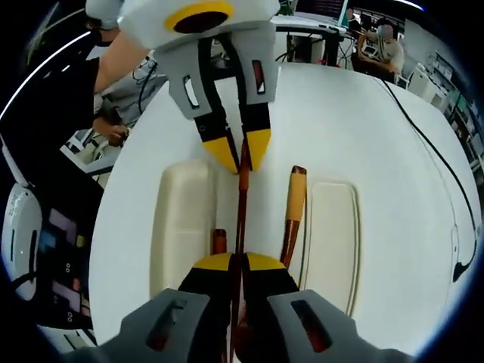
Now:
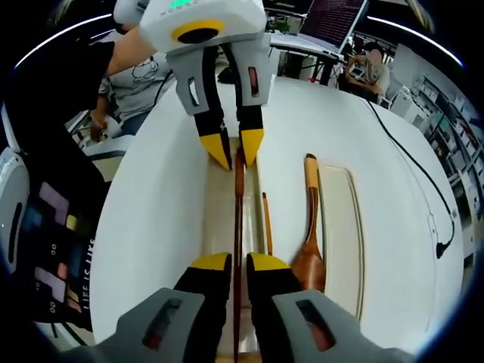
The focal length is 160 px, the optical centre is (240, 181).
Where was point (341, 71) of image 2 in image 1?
[353, 50]
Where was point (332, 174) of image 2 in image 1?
[330, 193]
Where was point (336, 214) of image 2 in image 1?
[325, 254]
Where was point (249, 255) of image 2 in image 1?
on the gripper
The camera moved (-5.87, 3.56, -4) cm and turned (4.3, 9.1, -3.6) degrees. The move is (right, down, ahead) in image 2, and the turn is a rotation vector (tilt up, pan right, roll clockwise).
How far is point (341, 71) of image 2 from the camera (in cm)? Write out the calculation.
In image 1: (353, 50)
Lens distortion: too large to triangulate
Estimated depth ≈ 129.0 cm
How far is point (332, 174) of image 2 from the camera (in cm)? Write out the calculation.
In image 1: (330, 193)
Lens distortion: too large to triangulate
Estimated depth ≈ 18.3 cm
